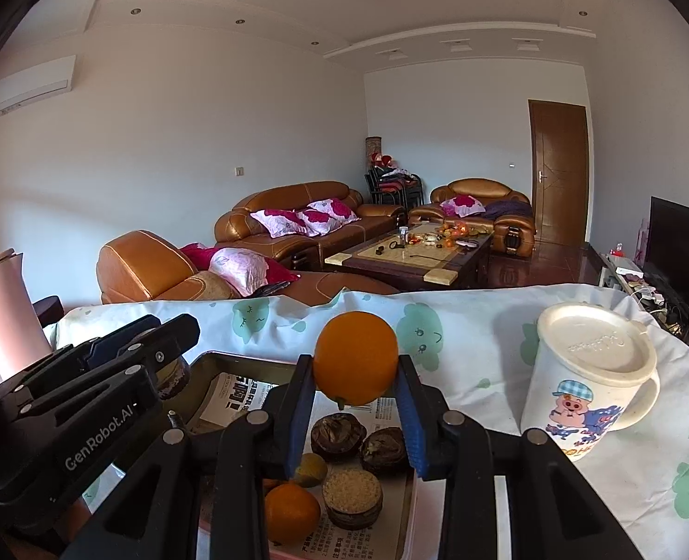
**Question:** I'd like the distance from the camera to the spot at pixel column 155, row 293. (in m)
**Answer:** approx. 1.0 m

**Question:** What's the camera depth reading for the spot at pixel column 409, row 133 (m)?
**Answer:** approx. 4.0 m

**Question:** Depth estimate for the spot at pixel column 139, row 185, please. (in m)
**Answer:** approx. 1.8 m

